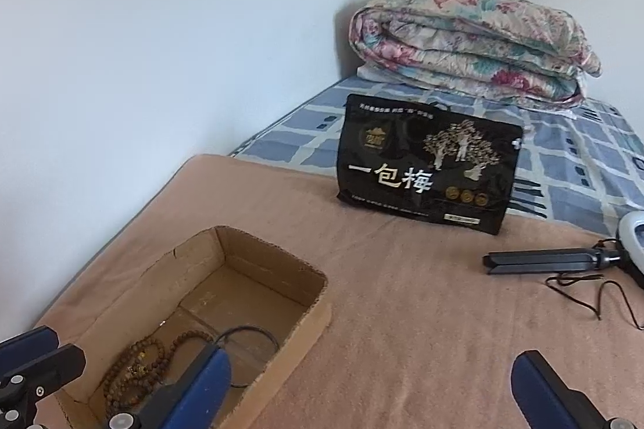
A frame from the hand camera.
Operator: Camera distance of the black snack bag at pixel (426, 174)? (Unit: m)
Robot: It's about 0.461 m away.
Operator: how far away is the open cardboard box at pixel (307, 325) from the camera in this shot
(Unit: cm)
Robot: It's roughly 30.2 cm from the lens.
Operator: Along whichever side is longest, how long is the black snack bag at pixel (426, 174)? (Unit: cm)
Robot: I make the black snack bag at pixel (426, 174) about 23.8 cm.
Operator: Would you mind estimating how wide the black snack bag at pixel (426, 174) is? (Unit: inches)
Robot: Just about 6.0 in.
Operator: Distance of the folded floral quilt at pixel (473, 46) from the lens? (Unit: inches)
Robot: 34.7 in from the camera.
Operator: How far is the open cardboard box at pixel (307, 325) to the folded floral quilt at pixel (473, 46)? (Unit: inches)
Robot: Looks like 36.7 in.
